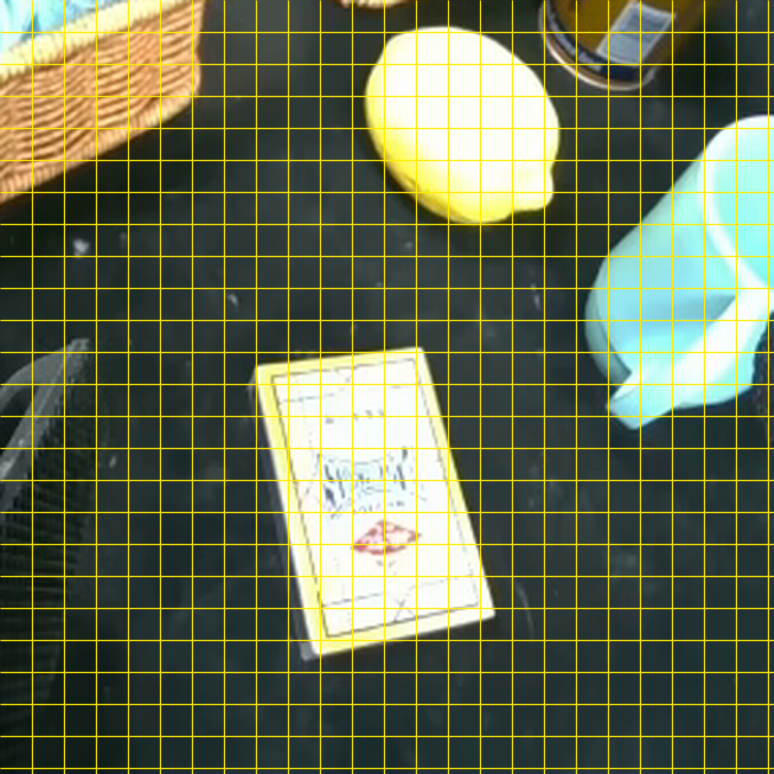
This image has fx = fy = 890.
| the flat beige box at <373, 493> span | 0.10 m |
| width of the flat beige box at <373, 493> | 0.06 m |
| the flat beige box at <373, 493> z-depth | 0.29 m |
